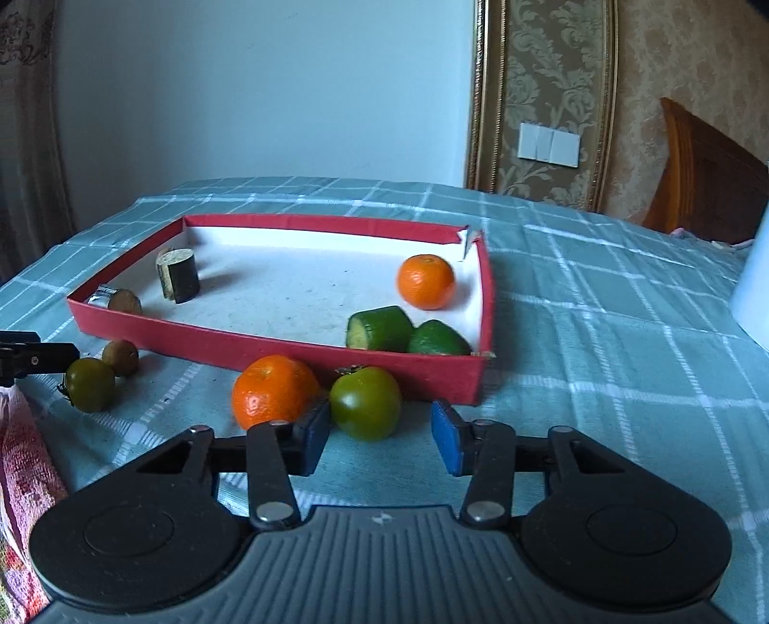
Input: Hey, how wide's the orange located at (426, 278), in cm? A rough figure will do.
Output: 4
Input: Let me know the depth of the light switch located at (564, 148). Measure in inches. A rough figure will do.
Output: 29
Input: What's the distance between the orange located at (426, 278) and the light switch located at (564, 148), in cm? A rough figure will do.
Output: 77
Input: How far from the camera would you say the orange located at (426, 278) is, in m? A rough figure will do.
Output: 0.25
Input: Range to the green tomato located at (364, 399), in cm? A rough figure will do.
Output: 16
